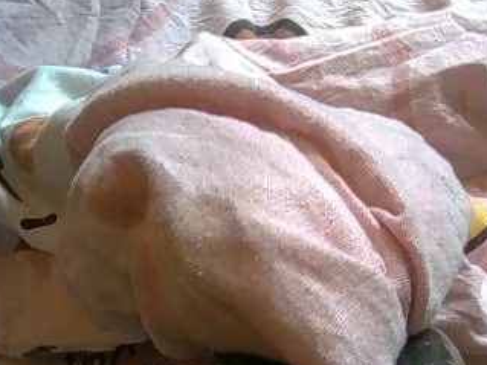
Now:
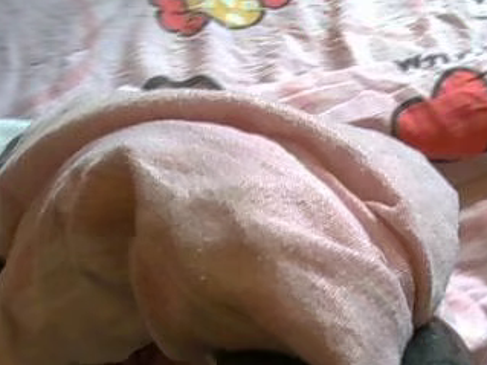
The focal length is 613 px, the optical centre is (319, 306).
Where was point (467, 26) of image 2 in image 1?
out of view
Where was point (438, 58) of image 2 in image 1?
out of view
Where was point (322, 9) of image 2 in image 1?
out of view
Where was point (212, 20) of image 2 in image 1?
out of view
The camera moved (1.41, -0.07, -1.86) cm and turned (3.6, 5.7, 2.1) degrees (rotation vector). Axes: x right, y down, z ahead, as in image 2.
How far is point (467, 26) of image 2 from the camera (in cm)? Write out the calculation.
Match in image 1: out of view, so can't triangulate
Depth by eye ≈ 50.3 cm
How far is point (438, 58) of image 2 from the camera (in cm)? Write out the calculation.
Match in image 1: out of view, so can't triangulate
Depth by eye ≈ 37.6 cm
